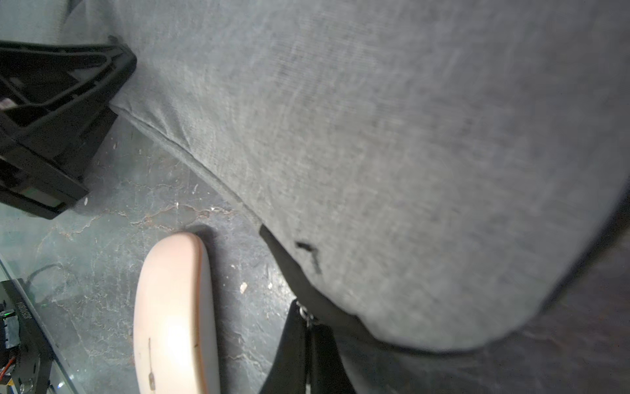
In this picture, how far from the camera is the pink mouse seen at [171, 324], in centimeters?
12.0
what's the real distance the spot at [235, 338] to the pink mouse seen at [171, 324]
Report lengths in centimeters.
3.5
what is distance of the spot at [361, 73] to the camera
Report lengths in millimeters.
71
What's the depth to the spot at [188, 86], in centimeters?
11.9
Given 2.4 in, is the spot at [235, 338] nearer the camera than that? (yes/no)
no
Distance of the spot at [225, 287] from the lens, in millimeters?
133
